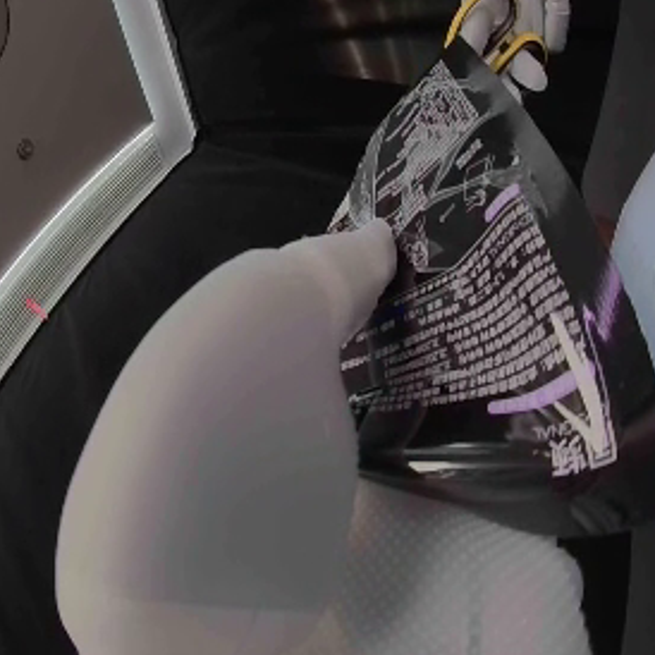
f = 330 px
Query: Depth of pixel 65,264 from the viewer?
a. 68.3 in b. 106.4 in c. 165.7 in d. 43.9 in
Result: d
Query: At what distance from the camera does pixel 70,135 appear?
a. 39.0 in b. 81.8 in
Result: a
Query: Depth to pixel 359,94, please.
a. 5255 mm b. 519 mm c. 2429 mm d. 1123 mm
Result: d
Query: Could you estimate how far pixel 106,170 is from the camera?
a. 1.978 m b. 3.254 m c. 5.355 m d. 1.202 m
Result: d
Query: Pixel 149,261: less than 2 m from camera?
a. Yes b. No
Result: a
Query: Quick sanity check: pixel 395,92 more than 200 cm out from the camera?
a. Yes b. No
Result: b
